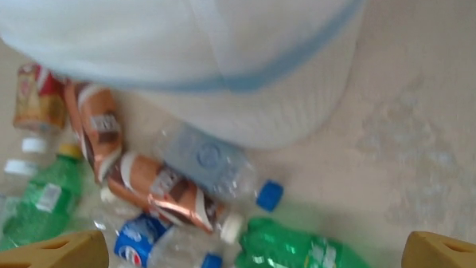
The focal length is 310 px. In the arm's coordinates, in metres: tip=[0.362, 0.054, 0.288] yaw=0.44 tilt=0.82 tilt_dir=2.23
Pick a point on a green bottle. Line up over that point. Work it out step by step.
Green bottle: pixel (318, 262)
Going straight down, the gripper lands at: (309, 241)
Gap right in the image ~ 0.008 m
Gap up in the image ~ -0.018 m
Image right, in the arm's axes = (cos(yaw), sin(yaw)) = (cos(0.44), sin(0.44)) = (0.905, 0.426)
Image up, in the arm's axes = (-sin(yaw), cos(yaw)) = (-0.426, 0.905)
Move = gap right * image right + gap up * image up = 0.008 * (0.905, 0.426) + (-0.018) * (-0.426, 0.905) = (0.015, -0.013) m
Goal = tip + move = (0.362, 0.054) + (0.015, -0.013) = (0.377, 0.041) m
Distance to move = sqrt(0.015**2 + (-0.013)**2) = 0.01985 m
Already lined up (within 0.02 m)? 0.01985 < 0.02, so yes
